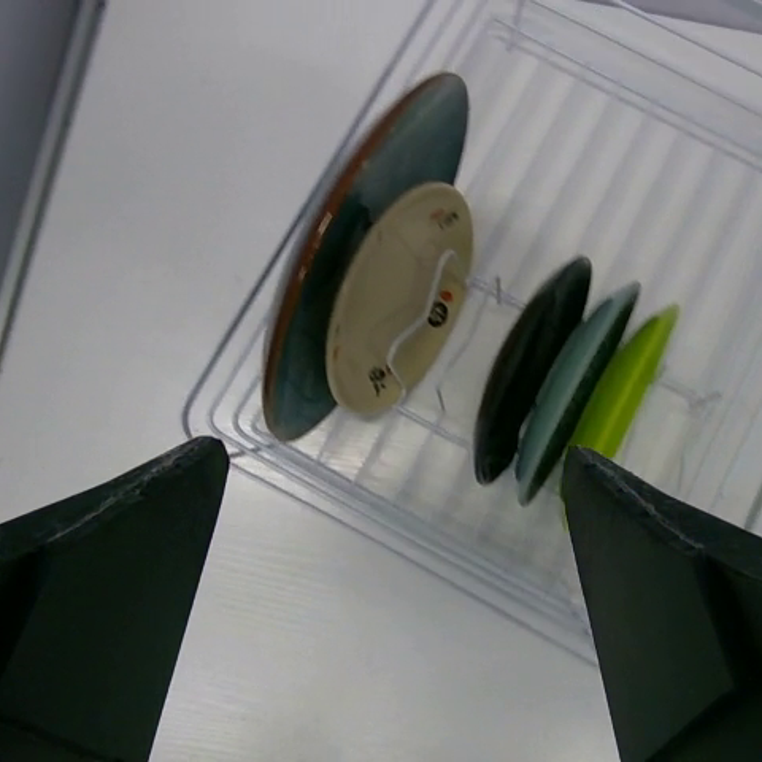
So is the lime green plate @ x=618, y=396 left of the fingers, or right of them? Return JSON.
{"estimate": "right"}
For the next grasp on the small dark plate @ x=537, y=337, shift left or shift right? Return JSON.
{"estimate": "right"}
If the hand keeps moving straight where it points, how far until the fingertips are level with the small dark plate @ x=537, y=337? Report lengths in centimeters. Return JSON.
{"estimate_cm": 14.3}
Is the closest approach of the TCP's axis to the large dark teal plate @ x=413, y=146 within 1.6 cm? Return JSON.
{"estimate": false}
